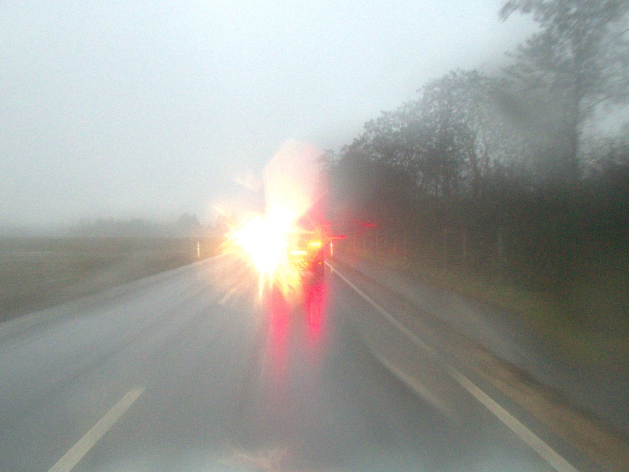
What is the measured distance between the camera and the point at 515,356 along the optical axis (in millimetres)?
9961

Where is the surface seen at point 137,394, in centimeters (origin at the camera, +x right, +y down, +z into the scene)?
(-166, 141, 630)

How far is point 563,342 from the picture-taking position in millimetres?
11473

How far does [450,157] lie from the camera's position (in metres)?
38.6

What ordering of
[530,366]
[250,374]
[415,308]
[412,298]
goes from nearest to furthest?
[250,374] < [530,366] < [415,308] < [412,298]

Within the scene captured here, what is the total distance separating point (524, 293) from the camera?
19.7 metres

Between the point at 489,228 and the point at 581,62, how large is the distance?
595 inches

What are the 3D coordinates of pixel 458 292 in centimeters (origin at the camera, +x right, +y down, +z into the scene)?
(432, 163, 2036)

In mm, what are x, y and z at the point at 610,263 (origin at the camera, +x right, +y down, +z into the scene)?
(7550, 655, 17359)

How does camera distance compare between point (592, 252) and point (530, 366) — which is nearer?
point (530, 366)

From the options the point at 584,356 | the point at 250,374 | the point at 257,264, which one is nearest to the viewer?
the point at 250,374

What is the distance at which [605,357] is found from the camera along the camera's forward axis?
9970 mm

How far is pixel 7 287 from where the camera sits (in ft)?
106

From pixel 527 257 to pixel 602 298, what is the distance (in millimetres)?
6683

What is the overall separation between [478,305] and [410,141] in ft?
71.3

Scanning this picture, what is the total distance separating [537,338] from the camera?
37.5 feet

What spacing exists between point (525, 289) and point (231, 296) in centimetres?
1010

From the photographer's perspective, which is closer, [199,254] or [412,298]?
[412,298]

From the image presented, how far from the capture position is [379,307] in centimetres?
1461

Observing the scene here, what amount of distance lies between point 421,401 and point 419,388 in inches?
23.6

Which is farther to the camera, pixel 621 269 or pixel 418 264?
pixel 418 264

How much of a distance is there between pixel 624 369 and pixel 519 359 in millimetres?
1336

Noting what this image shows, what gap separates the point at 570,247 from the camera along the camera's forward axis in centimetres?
1896
